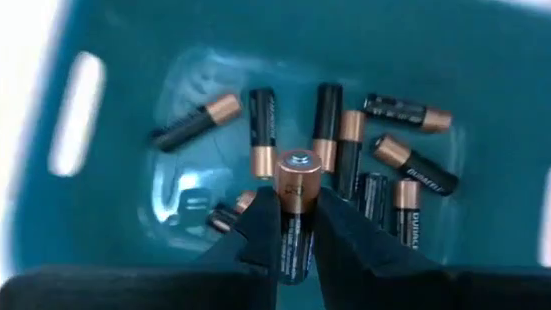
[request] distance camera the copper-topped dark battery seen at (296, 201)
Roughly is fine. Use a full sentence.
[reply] The copper-topped dark battery seen at (296, 201) appears at a camera distance of 10 cm.
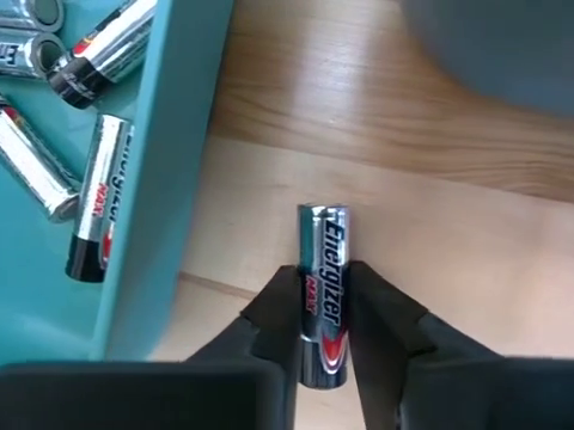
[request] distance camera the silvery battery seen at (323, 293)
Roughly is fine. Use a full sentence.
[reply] The silvery battery seen at (323, 293) appears at a camera distance of 10 cm.
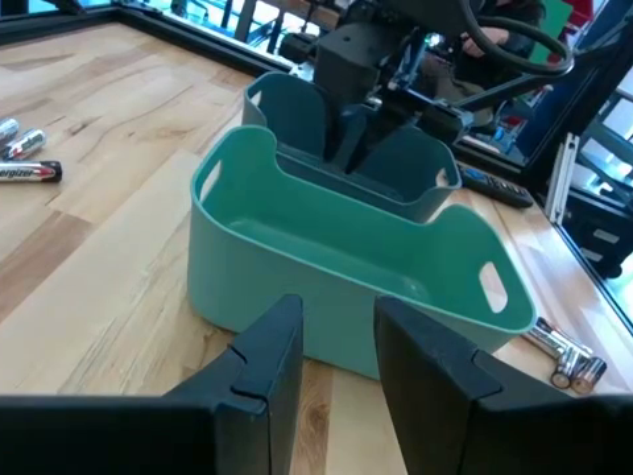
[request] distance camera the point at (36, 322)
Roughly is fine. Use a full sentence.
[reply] The point at (36, 322) appears at a camera distance of 22 cm.
